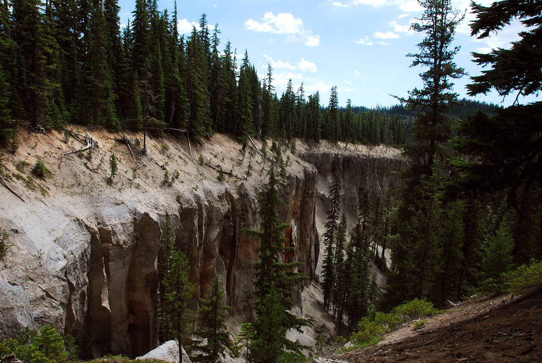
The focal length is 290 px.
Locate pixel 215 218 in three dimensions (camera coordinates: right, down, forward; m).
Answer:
(-4.59, 3.09, 24.02)

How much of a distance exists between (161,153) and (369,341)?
21396 millimetres

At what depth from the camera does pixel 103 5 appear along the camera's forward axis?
32.0m

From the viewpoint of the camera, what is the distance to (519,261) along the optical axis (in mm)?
24219

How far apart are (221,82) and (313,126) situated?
41468mm

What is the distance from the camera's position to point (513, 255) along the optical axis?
24.2m

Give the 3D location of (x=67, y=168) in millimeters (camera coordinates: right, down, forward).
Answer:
(-11444, -713, 16234)

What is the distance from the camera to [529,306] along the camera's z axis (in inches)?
306

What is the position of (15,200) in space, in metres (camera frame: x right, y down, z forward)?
(-10.85, 0.83, 12.28)

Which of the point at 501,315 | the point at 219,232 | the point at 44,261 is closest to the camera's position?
the point at 501,315

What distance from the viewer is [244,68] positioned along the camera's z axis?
45.3 meters

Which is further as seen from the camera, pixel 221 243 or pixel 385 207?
pixel 385 207

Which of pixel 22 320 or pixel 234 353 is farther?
pixel 234 353

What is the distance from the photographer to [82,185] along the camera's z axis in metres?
16.0

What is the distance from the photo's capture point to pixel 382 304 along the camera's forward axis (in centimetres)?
2027

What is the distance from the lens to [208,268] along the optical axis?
23.4m

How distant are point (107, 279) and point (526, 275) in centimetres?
1853

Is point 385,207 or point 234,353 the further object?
point 385,207

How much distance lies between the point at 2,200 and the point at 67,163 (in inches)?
206

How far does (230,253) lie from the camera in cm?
2677

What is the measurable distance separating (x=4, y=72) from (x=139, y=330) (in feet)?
55.7

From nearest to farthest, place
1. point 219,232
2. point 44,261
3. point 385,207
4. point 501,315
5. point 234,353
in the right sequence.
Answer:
point 501,315, point 44,261, point 234,353, point 219,232, point 385,207

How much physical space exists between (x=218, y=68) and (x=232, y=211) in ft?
68.9
